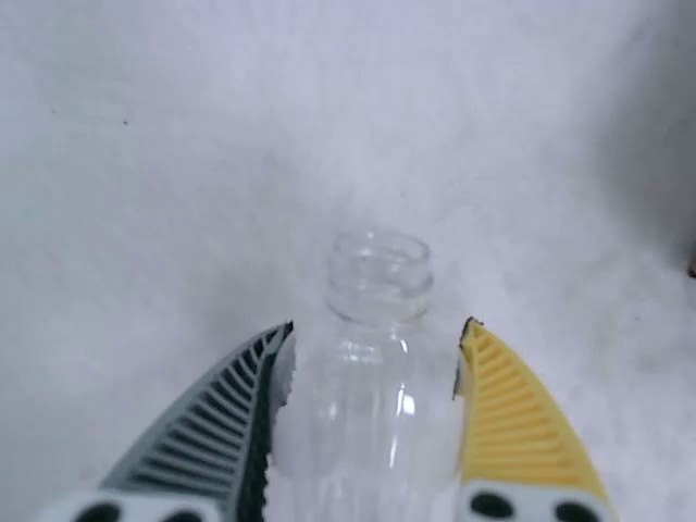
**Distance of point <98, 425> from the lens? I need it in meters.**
It's 0.174m away.

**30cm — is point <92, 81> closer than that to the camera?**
Yes.

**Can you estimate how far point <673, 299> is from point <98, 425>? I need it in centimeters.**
Just about 20.2cm.

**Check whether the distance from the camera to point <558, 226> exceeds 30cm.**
No.

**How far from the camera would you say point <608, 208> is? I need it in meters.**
That's 0.164m.

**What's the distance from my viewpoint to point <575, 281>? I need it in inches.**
Approximately 6.5in.

